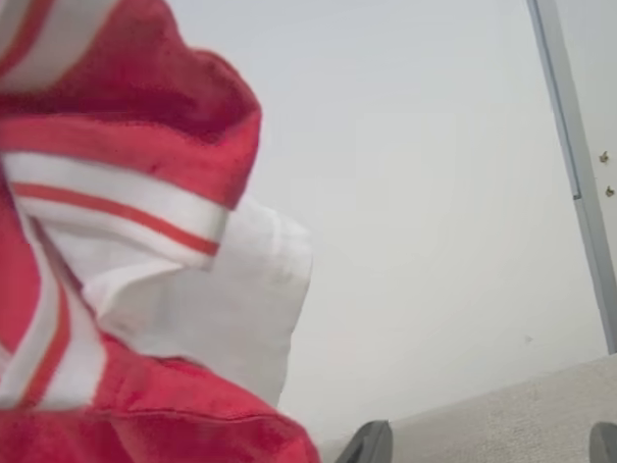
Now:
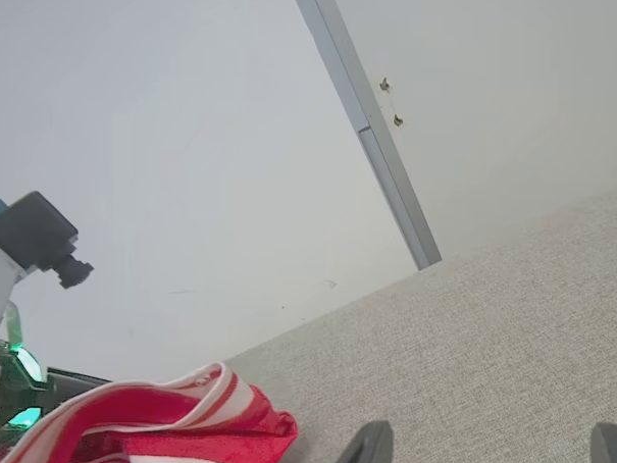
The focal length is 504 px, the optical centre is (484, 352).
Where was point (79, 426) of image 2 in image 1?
out of view
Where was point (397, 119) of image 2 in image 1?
[609, 191]
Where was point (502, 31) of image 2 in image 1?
out of view
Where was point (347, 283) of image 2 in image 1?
[533, 344]
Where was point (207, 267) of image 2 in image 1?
[410, 313]
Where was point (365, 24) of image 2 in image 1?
[595, 98]
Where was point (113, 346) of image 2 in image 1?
[314, 373]
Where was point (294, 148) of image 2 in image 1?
[511, 211]
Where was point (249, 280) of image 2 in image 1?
[444, 330]
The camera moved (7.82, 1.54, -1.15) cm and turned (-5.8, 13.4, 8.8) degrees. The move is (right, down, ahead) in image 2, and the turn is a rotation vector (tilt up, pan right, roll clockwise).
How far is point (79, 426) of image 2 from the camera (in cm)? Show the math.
Match in image 1: out of view, so can't triangulate
Depth by eye ~ 20.6 cm
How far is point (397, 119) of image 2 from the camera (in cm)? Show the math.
Match in image 1: (609, 191)
Lens distortion: small
Corrected for the turn = (609, 191) rotated by (5.8, -13.4, -8.8) degrees = (461, 129)
Disparity in x = 461 - 397 = 64 px
Pixels from centre = 461 - 484 = -23 px
Depth = (focal length * move right - pixels from centre * move ahead) / disparity = (504 * 7.82 - (-23) * (-1.15)) / 64 = (3941.28 - 26.45) / 64 = 3914.83 / 64 = 61.2 cm
